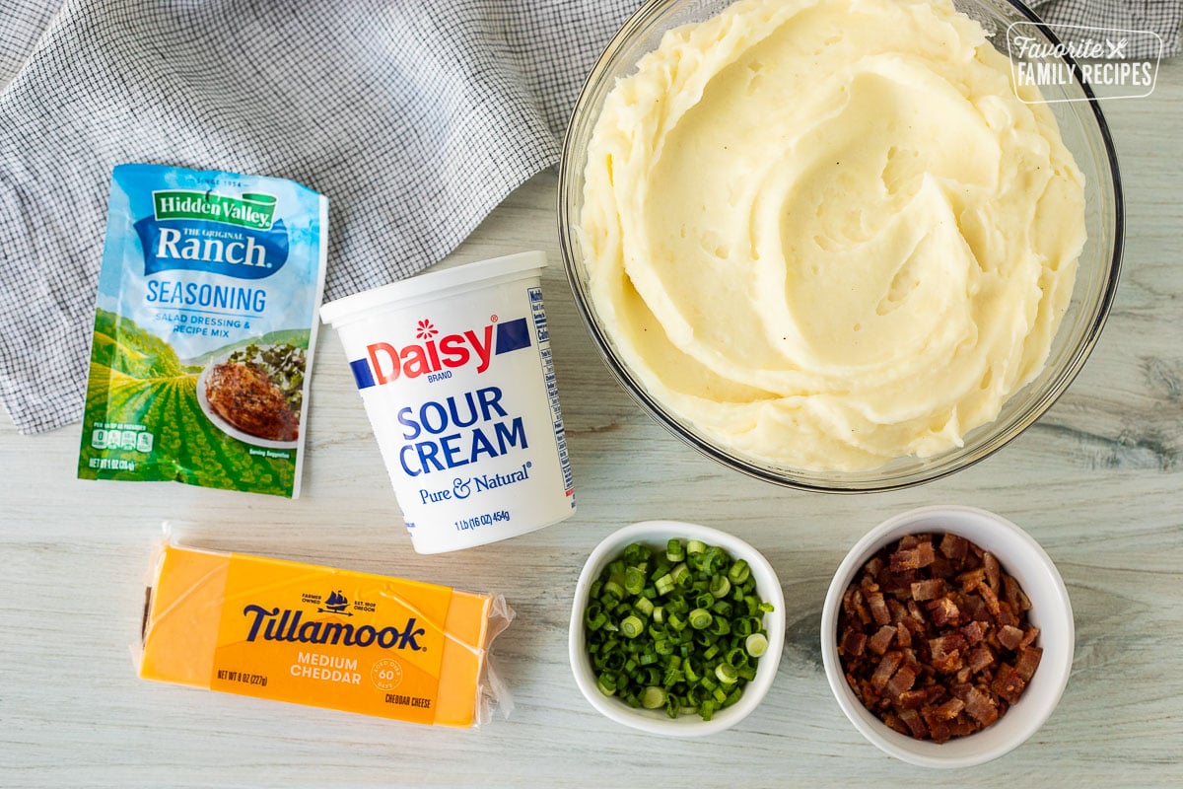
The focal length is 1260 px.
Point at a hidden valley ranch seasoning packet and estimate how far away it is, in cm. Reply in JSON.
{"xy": [203, 330], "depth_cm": 57.0}
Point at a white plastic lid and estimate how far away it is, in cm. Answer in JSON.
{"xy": [434, 284], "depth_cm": 49.6}
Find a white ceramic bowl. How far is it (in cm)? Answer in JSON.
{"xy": [1039, 615], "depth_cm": 54.2}
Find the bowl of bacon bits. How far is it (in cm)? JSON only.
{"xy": [946, 636], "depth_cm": 53.9}
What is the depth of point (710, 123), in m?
0.489
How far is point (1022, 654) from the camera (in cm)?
53.9
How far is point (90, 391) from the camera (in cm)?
56.7
